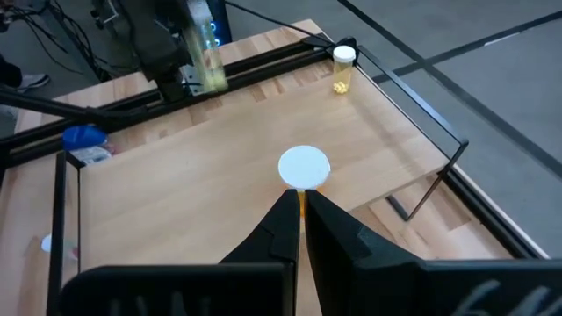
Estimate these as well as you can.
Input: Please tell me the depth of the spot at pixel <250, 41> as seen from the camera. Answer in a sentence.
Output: By my estimate, the spot at pixel <250, 41> is 2.4 feet from the camera.
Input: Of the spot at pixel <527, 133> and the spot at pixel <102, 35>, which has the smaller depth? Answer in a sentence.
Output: In the comparison between the spot at pixel <527, 133> and the spot at pixel <102, 35>, the closer to the camera is the spot at pixel <527, 133>.
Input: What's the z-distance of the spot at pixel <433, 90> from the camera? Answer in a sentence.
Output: Measured from the camera, the spot at pixel <433, 90> is 5.8 feet away.
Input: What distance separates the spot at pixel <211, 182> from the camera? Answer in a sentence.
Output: The spot at pixel <211, 182> appears at a camera distance of 1.1 feet.
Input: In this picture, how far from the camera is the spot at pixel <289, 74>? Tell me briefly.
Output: The depth of the spot at pixel <289, 74> is 2.1 feet.
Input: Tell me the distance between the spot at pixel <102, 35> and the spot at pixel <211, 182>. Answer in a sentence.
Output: A straight line from the spot at pixel <102, 35> to the spot at pixel <211, 182> would be 8.6 feet long.
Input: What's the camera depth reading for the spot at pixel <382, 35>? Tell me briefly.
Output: The depth of the spot at pixel <382, 35> is 7.1 feet.
